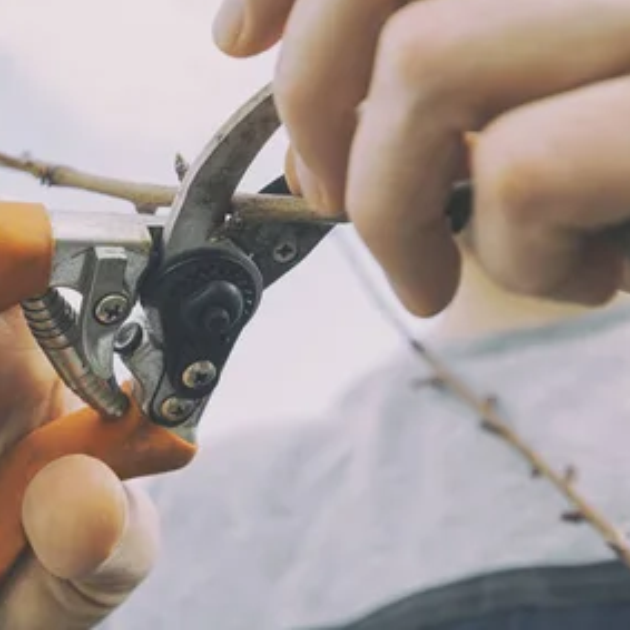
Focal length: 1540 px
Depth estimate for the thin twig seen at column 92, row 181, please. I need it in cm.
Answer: Roughly 37.5cm from the viewpoint.
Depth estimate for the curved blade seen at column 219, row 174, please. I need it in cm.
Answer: Roughly 35.6cm from the viewpoint.
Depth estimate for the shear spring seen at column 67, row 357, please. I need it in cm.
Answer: Roughly 36.1cm from the viewpoint.
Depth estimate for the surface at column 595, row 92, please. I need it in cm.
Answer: Roughly 23.5cm from the viewpoint.
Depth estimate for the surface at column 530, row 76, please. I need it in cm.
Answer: Roughly 23.9cm from the viewpoint.
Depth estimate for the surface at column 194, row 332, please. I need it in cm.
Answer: Roughly 36.9cm from the viewpoint.
